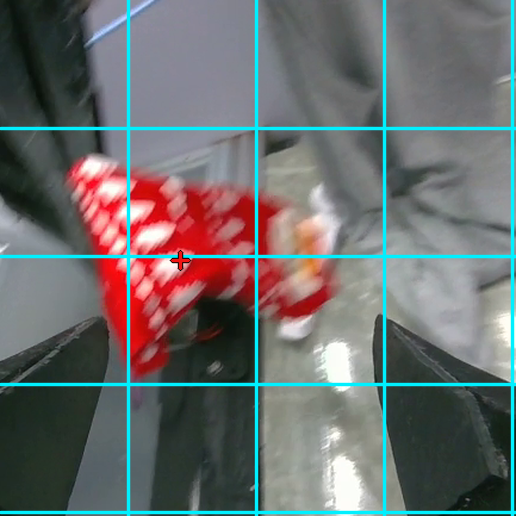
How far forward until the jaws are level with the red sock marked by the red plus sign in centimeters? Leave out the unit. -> 3.8
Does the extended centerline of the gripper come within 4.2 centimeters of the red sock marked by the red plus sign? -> yes
